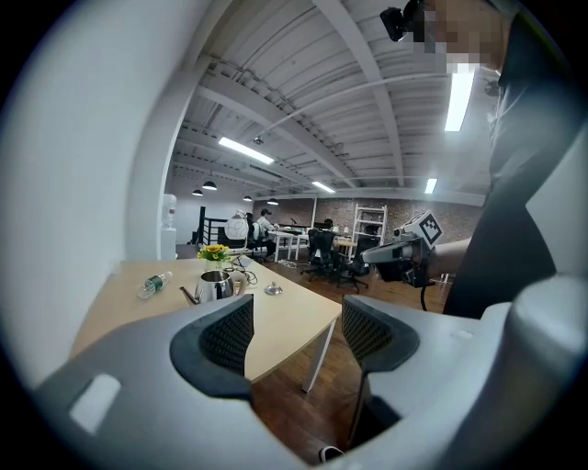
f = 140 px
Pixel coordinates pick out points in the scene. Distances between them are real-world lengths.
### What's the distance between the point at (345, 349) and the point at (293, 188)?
Straight-line distance, the point at (345, 349) to the point at (293, 188): 4.847 m.

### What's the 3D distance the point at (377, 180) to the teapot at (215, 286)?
From the point at (377, 180) to the teapot at (215, 286) it is 5.055 m.

